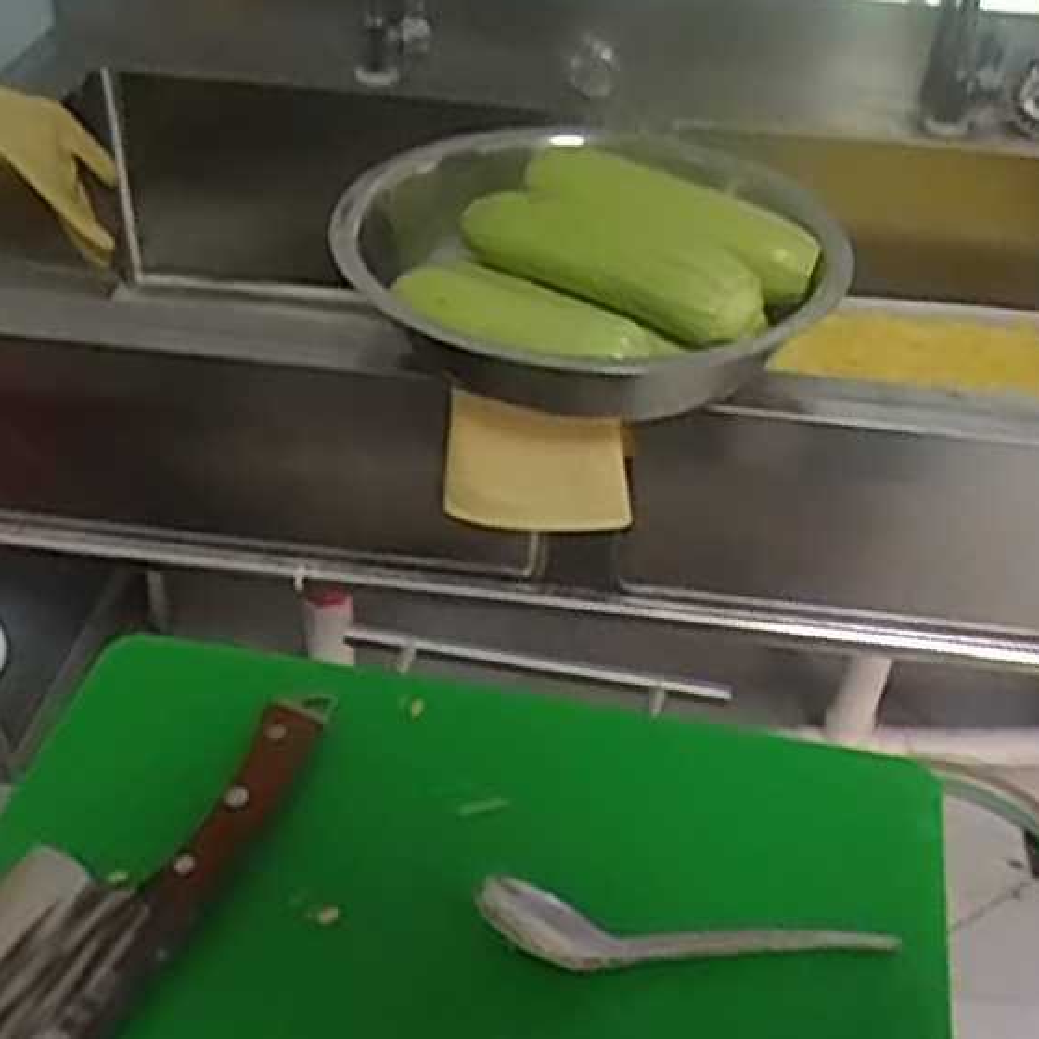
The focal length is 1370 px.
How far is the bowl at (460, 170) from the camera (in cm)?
91.8
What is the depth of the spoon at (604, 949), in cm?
55.3
